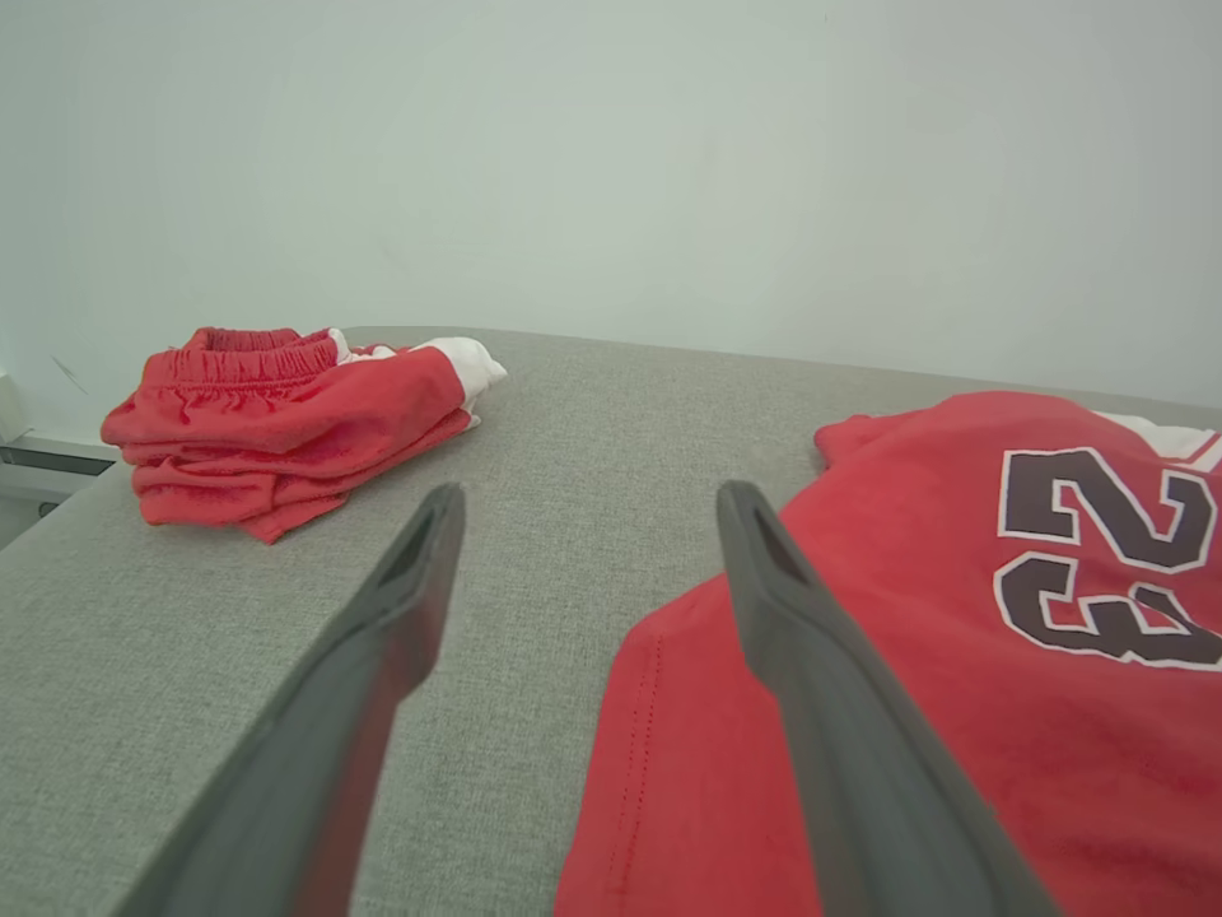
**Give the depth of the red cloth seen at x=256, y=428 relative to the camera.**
~25.4 centimetres

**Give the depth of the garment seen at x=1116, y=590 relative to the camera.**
~23.6 centimetres

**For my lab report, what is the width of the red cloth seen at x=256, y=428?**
~12.4 centimetres

